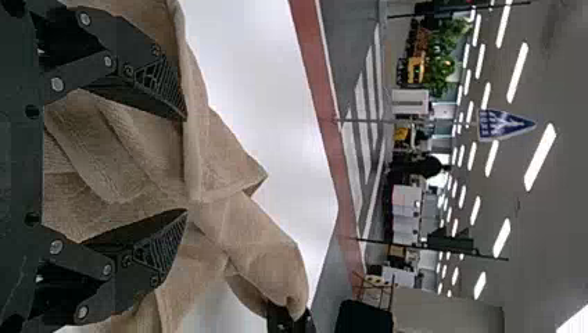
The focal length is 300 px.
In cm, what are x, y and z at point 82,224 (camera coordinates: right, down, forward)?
(-16.0, 4.5, 22.5)

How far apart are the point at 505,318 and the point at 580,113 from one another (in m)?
4.067

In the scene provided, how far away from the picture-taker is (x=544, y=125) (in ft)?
14.931

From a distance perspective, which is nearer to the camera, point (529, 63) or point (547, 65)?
point (547, 65)

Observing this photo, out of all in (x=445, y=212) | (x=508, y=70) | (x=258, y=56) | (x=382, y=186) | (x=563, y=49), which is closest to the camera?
(x=258, y=56)

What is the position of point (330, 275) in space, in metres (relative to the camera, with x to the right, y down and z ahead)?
(0.499, 1.503, 4.090)

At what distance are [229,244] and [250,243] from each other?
0.088ft

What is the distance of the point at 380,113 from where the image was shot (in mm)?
6928

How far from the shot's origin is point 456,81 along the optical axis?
1150.5 cm

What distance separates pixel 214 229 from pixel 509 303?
6938 millimetres

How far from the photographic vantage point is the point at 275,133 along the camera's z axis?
525 millimetres

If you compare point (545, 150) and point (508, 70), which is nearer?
point (545, 150)

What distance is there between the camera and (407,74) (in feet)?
29.666

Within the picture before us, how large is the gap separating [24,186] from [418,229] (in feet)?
32.209

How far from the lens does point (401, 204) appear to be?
28.947 feet

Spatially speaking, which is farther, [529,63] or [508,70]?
[508,70]

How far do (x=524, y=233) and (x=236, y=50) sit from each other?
6179 mm

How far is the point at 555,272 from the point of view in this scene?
12.869ft

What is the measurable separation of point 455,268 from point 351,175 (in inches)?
247.57

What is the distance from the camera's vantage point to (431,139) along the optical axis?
36.723 ft

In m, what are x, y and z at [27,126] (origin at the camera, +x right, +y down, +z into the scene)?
(-0.087, -0.013, 0.097)

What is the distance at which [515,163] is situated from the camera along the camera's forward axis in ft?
18.517

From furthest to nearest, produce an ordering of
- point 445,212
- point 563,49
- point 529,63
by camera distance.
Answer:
point 445,212, point 529,63, point 563,49
